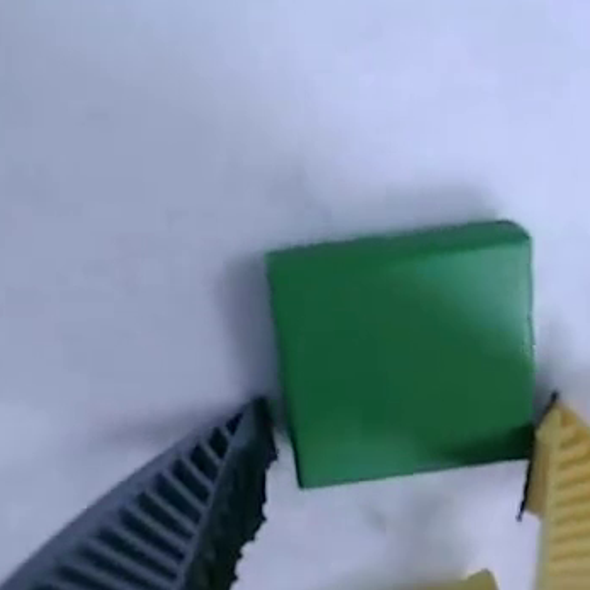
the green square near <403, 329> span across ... 35 mm.
